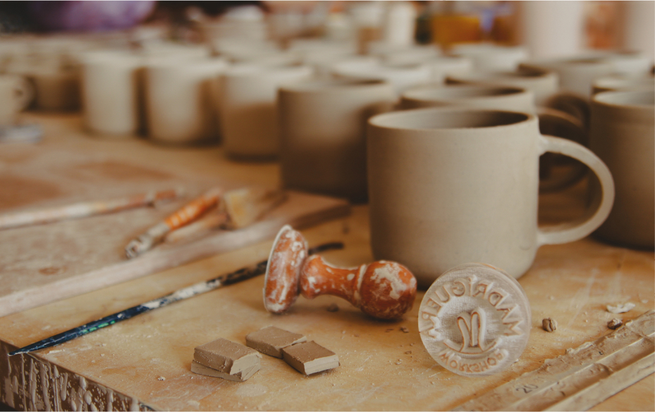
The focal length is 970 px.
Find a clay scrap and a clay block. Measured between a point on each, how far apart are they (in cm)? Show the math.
Clay scrap: pixel (225, 360), depth ≈ 40.2 cm
Clay block: pixel (223, 374), depth ≈ 40.4 cm
Gap in the image plane ≈ 0.6 cm
Depth gap = 40.4 - 40.2 = 0.2 cm
Distance = √(gap in the image plane² + depth gap²) = √(0.6² + 0.2²) = 0.6 cm
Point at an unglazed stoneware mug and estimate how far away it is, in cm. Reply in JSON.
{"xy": [466, 190], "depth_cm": 46.4}
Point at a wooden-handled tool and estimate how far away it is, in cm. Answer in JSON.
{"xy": [333, 280], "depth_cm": 45.9}
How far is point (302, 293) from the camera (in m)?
0.46
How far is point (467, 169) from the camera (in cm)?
46.0
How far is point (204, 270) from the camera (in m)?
0.53
